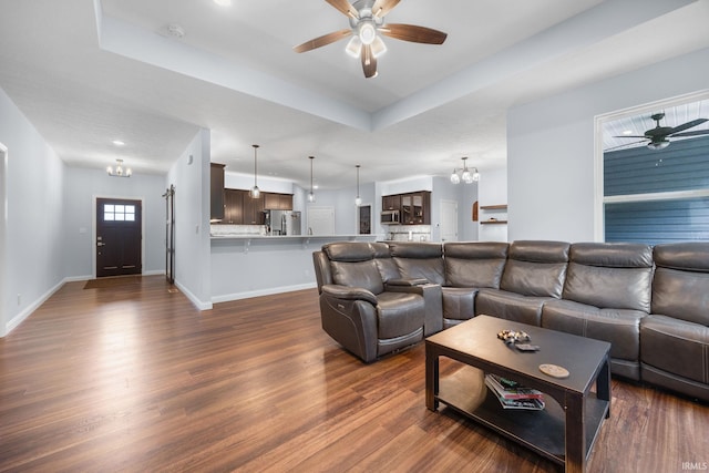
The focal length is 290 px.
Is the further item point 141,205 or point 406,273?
point 141,205

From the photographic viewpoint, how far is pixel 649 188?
303cm

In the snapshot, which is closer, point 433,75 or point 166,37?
point 166,37

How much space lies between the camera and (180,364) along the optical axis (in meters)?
2.55

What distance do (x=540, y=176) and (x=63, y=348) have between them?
5594mm

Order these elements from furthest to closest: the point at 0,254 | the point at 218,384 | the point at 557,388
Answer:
the point at 0,254
the point at 218,384
the point at 557,388

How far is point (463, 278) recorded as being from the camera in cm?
359

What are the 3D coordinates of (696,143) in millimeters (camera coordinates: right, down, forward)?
(3241, -882, 2770)

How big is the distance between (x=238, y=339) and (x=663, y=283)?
3940 millimetres

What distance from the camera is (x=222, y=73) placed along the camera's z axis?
3.11 m

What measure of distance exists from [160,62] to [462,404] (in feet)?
12.4

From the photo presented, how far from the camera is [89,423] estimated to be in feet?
5.79

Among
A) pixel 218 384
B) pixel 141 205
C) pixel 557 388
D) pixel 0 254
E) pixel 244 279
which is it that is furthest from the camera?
pixel 141 205

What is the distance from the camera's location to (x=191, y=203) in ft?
15.9

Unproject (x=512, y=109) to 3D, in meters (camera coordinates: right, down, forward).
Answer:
(2.06, -1.67, 3.82)

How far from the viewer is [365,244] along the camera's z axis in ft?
11.8

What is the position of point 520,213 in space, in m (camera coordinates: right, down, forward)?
(2.19, -0.31, 3.86)

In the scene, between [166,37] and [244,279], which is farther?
[244,279]

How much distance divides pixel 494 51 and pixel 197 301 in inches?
200

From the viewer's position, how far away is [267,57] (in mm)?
3092

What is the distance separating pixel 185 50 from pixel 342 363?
336cm

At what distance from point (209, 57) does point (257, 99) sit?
0.59 metres

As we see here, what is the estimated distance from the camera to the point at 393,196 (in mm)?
8711
